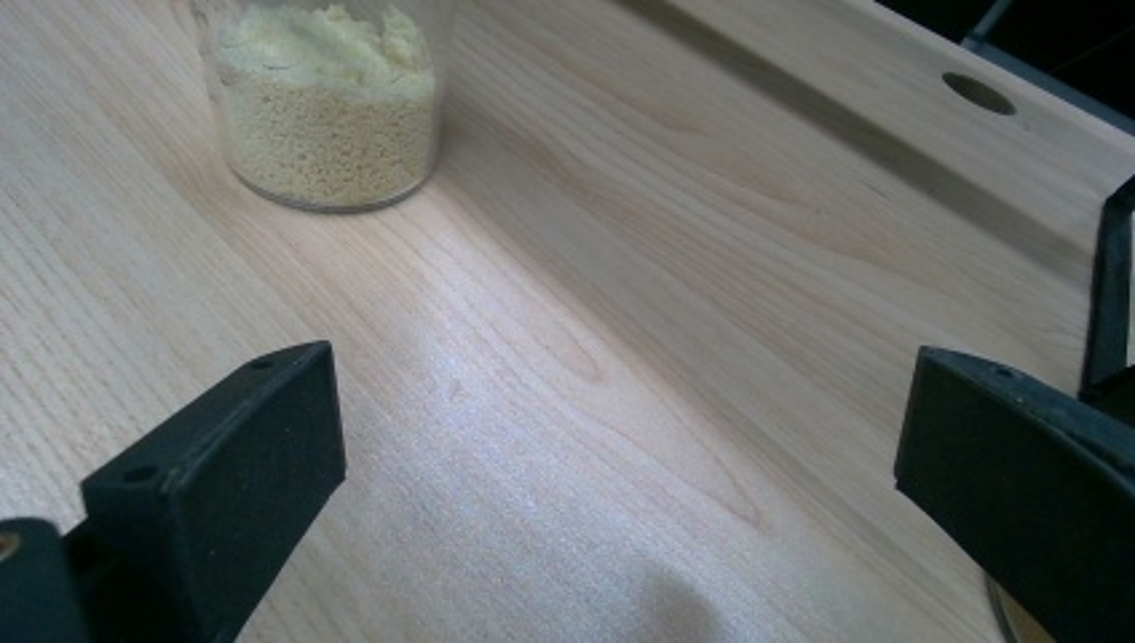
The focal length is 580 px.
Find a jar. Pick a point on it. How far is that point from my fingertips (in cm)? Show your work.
Where the fingertips would meet: at (612, 355), depth ~ 11.2 cm
Jar: at (325, 70), depth ~ 12.8 cm
Forward = object depth - fingertip depth = 12.8 - 11.2 = 1.6 cm
Right of the fingertips ~ -6.2 cm
Down from the fingertips ~ -6.2 cm
Total distance = sqrt(forward**2 + right**2 + down**2) = sqrt(1.6**2 + (-6.2)**2 + (-6.2)**2) = 8.9 cm
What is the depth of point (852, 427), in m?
0.154
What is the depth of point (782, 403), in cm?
15.3
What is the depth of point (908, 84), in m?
0.345
